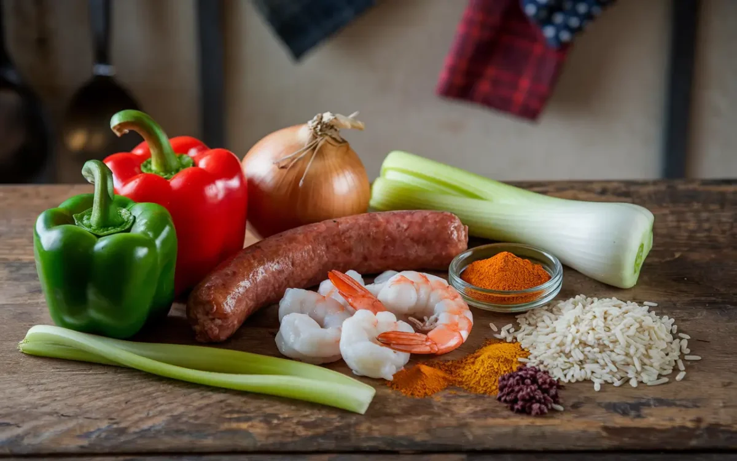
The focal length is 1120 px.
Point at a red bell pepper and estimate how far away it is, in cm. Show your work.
Location: (185, 192)
Edges: (126, 111), (228, 256)
Size in pixels = √((228 − 126)² + (256 − 111)²) = 177 px
Physical size ≈ 11.1 cm
Depth = focal length × physical size / size in pixels = 1120 × 11.1 / 177 = 70.2 cm
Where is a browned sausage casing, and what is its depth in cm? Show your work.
Location: (317, 259)
Edges: (188, 303), (458, 219)
Size in pixels = √((458 − 188)² + (303 − 219)²) = 283 px
Physical size ≈ 18.1 cm
Depth = focal length × physical size / size in pixels = 1120 × 18.1 / 283 = 71.6 cm
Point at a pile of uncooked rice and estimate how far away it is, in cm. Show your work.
Location: (601, 342)
Edges: (494, 335), (700, 357)
Size in pixels = √((700 − 494)² + (357 − 335)²) = 207 px
Physical size ≈ 11.9 cm
Depth = focal length × physical size / size in pixels = 1120 × 11.9 / 207 = 64.4 cm
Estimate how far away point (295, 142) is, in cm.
75.6
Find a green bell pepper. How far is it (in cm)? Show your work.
Location: (105, 259)
Edges: (85, 163), (123, 337)
Size in pixels = √((123 − 85)² + (337 − 163)²) = 178 px
Physical size ≈ 10.1 cm
Depth = focal length × physical size / size in pixels = 1120 × 10.1 / 178 = 63.6 cm
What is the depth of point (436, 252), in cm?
73.8
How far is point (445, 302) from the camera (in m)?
0.659
